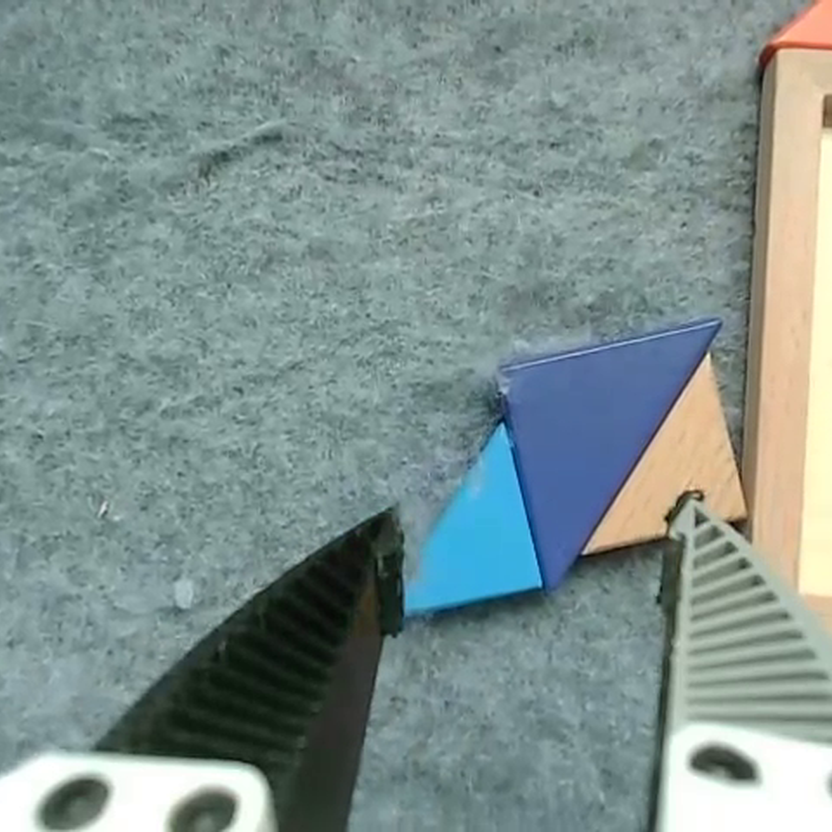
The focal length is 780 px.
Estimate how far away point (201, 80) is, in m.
0.173
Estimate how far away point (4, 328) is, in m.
0.173
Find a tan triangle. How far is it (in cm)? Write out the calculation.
Position in the image: (675, 477)
Opposite edges: (643, 452), (744, 516)
Span in the image = √((744 - 643)² + (516 - 452)²) = 120 px
Real span ≈ 2.4 cm
Distance from the camera = focal length × real span / span in the image = 780 × 2.4 / 120 = 15.6 cm
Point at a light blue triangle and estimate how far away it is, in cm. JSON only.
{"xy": [481, 539], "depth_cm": 15.8}
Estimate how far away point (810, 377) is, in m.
0.165
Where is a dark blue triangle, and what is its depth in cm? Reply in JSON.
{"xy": [593, 418], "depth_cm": 15.8}
